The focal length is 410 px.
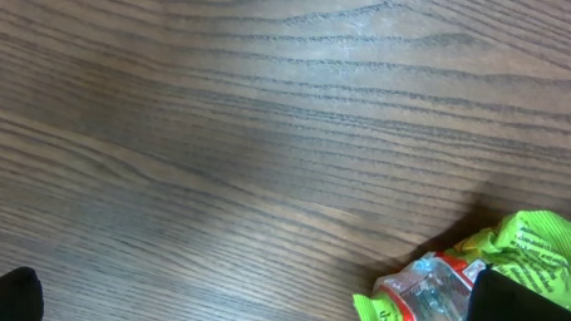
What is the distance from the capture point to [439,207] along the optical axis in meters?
0.257

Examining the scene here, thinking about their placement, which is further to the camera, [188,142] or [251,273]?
[251,273]

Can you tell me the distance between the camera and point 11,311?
0.075 m

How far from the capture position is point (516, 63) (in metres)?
0.239

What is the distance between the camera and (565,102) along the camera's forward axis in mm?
249

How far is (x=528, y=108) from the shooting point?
0.247 m

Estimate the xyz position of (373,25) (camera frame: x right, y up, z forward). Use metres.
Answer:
(0.047, 0.073, 0.222)

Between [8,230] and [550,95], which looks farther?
[550,95]

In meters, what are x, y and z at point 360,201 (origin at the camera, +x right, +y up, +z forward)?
(0.044, -0.024, 0.248)

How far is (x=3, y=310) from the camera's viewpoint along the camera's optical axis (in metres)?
0.072

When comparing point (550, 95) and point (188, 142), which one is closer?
point (188, 142)

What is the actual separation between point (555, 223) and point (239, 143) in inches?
6.92

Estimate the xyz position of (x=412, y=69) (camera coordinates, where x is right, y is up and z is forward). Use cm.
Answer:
(7.0, 5.1, 23.2)

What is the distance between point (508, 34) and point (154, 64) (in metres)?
0.196

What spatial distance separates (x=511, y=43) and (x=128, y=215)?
0.238m

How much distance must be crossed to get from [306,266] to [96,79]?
164mm

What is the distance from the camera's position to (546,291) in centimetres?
22.8

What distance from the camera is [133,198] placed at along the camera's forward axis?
0.751ft

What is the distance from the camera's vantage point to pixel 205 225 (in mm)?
239

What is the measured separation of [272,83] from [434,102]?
0.093 metres

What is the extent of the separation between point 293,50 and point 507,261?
6.33 inches
